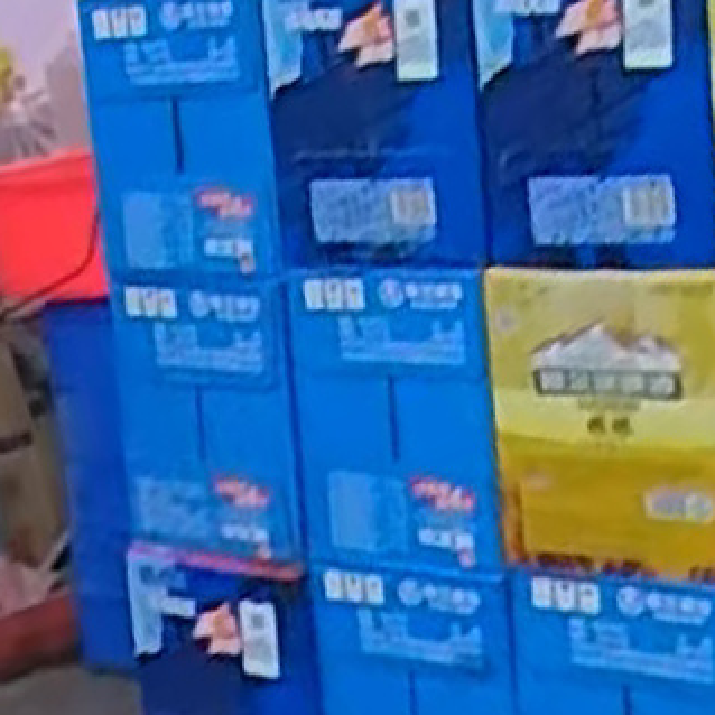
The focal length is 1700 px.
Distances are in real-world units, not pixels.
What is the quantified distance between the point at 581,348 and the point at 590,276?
6.6cm

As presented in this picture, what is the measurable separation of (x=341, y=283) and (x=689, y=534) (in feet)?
1.297

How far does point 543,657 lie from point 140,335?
53.2 centimetres

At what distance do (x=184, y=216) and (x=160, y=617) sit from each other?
1.417ft

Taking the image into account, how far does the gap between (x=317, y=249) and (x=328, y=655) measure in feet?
1.339

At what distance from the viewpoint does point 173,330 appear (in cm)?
173.6

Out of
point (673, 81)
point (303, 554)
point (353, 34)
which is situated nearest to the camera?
point (673, 81)

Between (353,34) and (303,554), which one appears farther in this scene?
(303,554)

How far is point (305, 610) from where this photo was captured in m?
1.719

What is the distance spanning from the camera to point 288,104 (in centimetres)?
161.1

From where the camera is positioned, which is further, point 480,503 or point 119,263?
point 119,263

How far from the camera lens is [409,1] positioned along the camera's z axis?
1.478 meters

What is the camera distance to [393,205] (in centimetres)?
157.3

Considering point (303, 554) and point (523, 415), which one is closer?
point (523, 415)

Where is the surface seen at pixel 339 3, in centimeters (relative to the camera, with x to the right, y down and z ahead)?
(-1.7, -32.8, 155.4)

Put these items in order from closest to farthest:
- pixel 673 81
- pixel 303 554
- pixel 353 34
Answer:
pixel 673 81
pixel 353 34
pixel 303 554

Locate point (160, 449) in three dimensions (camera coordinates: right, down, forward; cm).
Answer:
(-20.7, 9.6, 179.6)

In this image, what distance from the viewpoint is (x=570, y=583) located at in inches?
60.85

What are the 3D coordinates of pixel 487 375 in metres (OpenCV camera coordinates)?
(0.118, 0.016, 1.542)

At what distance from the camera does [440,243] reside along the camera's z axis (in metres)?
1.567

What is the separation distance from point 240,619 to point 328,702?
121 millimetres

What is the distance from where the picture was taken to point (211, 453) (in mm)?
1755

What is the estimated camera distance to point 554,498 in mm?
1538
